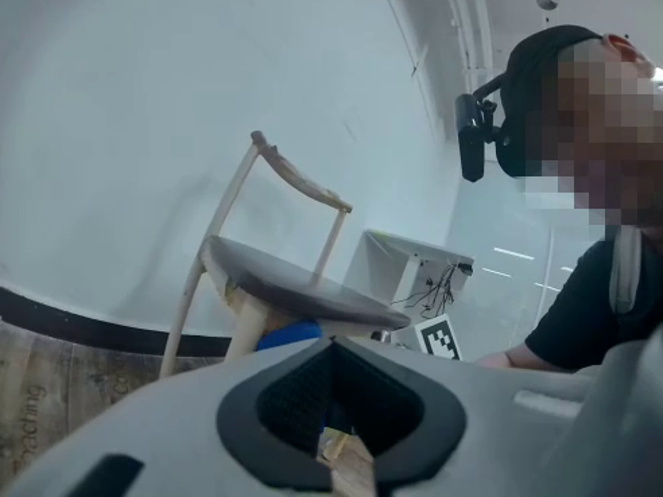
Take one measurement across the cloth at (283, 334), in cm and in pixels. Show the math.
Physical size ~ 6.5 cm
Edge pixels: (258, 340), (319, 327)
Size in the image = sqrt((319 - 258)**2 + (340 - 327)**2) = 62 px
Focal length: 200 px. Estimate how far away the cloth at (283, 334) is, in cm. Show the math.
Depth = focal length * physical size / size in the image = 200 * 6.5 / 62 = 21.0 cm
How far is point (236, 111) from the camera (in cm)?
50.8
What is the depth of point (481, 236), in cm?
186.2
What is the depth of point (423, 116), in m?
1.599
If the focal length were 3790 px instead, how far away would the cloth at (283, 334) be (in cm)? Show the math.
Depth = focal length * physical size / size in the image = 3790 * 6.5 / 62 = 397.3 cm
